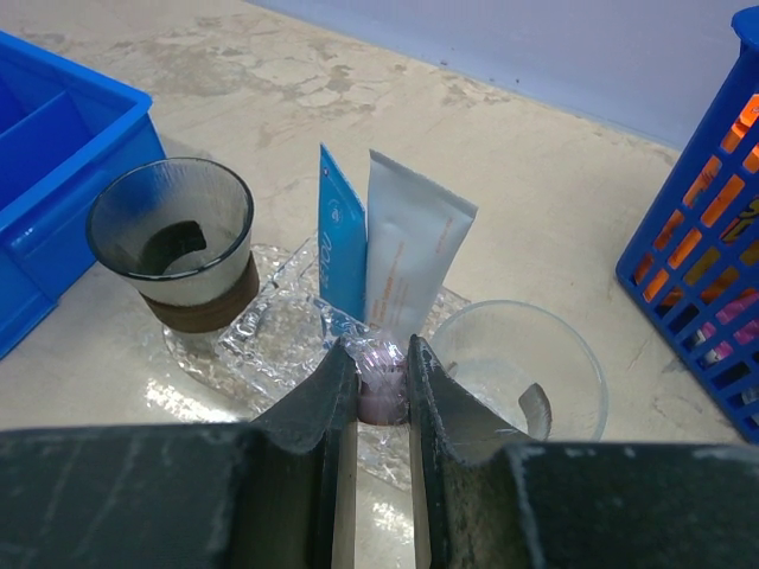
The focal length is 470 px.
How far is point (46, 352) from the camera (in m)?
0.311
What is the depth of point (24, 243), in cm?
28.0
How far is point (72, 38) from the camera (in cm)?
49.2
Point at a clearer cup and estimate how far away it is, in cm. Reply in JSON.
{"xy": [170, 224], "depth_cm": 28.4}
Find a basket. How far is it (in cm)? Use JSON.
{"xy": [77, 129], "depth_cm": 37.5}
